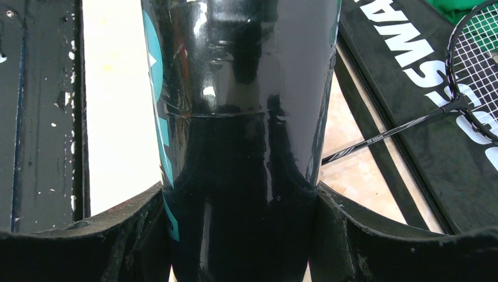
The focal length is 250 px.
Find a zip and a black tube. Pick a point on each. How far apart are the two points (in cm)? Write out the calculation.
Zip: at (447, 227), depth: about 27.9 cm
Black tube: at (242, 52), depth: about 6.1 cm
Difference in the image plane: about 25.1 cm
Depth difference = 27.9 - 6.1 = 21.8 cm
Distance = sqrt(difference in the image plane^2 + depth difference^2) = sqrt(25.1^2 + 21.8^2) = 33.2 cm
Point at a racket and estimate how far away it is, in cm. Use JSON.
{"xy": [471, 64], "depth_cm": 31.7}
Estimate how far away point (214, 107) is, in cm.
6.6
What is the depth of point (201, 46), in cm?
6.2
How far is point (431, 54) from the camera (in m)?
0.333
